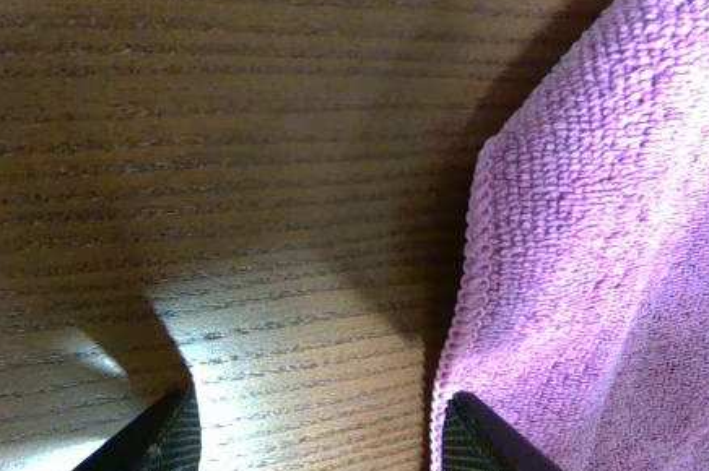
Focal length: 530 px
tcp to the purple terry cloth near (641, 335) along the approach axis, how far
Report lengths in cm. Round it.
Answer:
About 4 cm.
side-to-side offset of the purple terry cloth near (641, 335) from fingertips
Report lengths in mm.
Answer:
Estimate: 83 mm right.
